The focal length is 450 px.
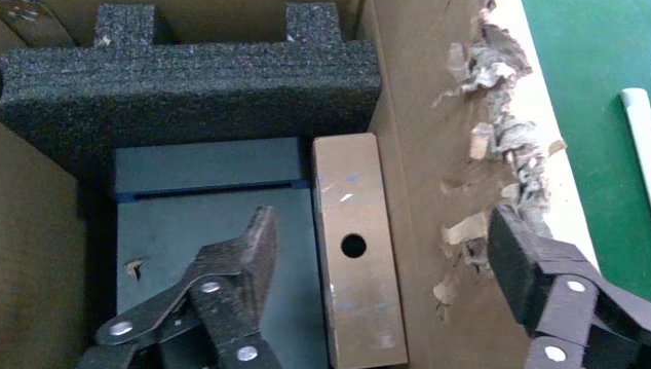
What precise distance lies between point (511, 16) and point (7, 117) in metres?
0.337

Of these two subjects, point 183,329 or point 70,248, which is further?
point 70,248

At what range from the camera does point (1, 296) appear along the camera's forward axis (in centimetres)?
31.6

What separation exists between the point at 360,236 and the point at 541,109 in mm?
195

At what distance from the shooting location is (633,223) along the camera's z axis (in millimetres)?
1115

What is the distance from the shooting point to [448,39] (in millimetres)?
219

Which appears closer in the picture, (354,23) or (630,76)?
(354,23)

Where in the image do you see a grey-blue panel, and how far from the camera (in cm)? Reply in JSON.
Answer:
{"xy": [181, 227], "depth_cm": 40.2}

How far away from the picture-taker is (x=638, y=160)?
1.162m

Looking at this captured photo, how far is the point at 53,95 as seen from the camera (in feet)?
1.057

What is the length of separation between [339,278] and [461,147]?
6.46 inches

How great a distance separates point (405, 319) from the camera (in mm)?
330

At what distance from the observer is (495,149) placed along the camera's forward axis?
179 mm

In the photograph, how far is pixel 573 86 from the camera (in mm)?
1208

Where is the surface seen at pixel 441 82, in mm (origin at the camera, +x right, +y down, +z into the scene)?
(60, -53, 232)

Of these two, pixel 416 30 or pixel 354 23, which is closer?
pixel 416 30

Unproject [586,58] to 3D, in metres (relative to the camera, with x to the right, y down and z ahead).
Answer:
(0.743, -0.360, 1.238)

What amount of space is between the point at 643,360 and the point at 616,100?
137.4 cm
